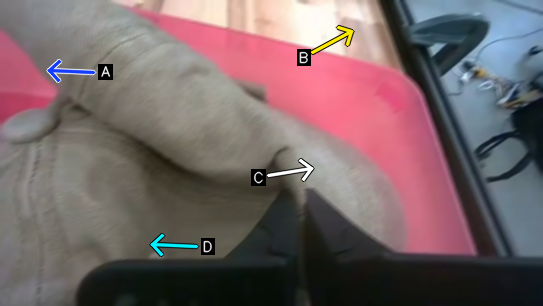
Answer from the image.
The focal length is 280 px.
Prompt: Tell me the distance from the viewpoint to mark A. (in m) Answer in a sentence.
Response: In camera coordinates, mark A has a depth of 0.105 m.

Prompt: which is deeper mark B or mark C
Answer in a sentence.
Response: Given mark B and mark C, the farther one from the lens is mark B.

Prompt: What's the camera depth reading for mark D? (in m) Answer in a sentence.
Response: Measured from the camera, mark D is 0.114 m away.

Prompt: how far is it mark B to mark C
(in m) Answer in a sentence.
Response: Measured point to point, mark B and mark C are 0.182 m apart.

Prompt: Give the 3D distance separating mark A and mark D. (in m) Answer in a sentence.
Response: The 3D distance between mark A and mark D comes to 0.079 m.

